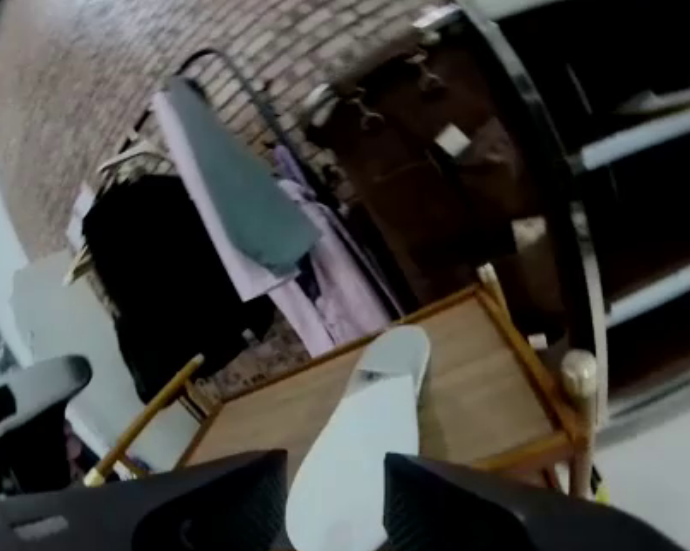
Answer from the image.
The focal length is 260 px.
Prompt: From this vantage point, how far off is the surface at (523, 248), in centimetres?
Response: Approximately 38.0 centimetres

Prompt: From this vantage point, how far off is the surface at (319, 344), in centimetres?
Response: Approximately 64.6 centimetres

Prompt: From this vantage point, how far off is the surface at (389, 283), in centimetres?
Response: Approximately 60.2 centimetres

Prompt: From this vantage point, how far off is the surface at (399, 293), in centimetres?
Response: Approximately 60.1 centimetres

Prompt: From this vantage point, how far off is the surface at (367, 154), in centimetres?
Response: Approximately 42.1 centimetres

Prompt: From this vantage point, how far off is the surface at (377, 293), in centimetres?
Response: Approximately 56.3 centimetres

